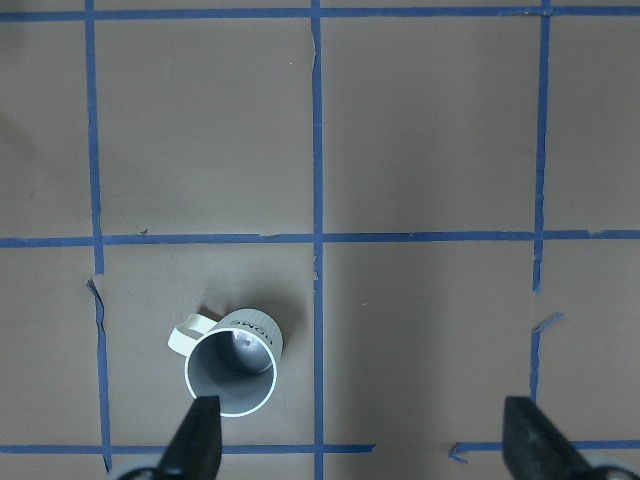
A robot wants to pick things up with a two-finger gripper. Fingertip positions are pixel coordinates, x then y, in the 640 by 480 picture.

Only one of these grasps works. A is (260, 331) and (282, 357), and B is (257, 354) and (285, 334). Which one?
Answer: B

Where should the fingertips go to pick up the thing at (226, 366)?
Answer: [[217, 317], [219, 406]]

